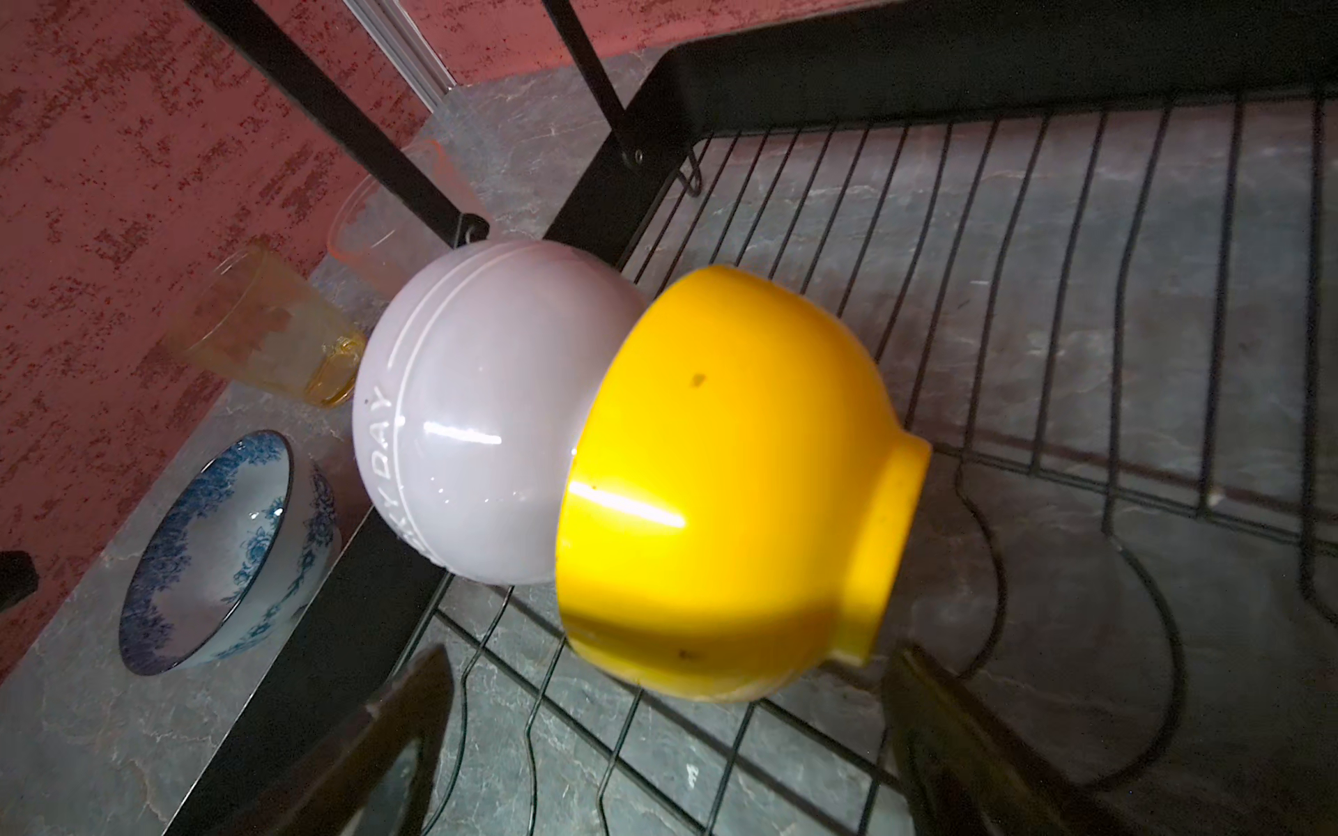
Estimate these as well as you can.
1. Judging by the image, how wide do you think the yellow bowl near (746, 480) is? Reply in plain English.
To grasp the yellow bowl near (746, 480), the gripper must open about 6.6 cm.
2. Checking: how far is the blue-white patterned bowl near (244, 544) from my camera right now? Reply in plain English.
From the viewpoint of this photo, the blue-white patterned bowl near (244, 544) is 29.4 cm away.
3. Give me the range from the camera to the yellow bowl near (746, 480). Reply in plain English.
The depth of the yellow bowl near (746, 480) is 8.6 cm.
